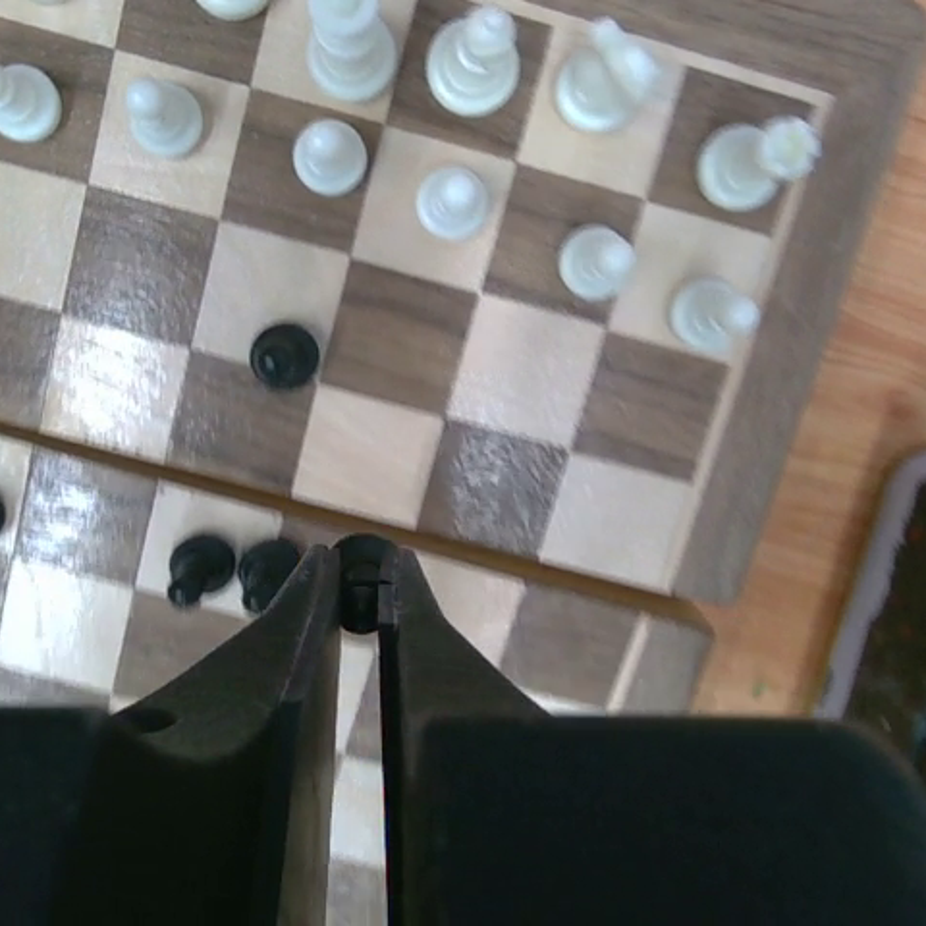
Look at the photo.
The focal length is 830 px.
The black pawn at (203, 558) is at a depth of 198 mm.
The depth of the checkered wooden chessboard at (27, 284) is 190 mm.
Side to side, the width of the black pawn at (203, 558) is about 15 mm.
